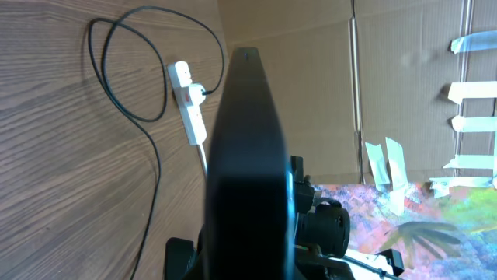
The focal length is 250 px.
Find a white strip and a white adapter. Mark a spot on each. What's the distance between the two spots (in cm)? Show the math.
White strip: pixel (471, 162), depth ≈ 85.5 cm
White adapter: pixel (189, 90), depth ≈ 58.1 cm
Difference in the image plane ≈ 92.0 cm
Depth difference = 85.5 − 58.1 = 27.4 cm
Distance = √(difference in the image plane² + depth difference²) = √(92.0² + 27.4²) = 96.0 cm
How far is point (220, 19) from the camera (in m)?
0.909
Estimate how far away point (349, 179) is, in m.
0.993
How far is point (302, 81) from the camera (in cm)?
90.9
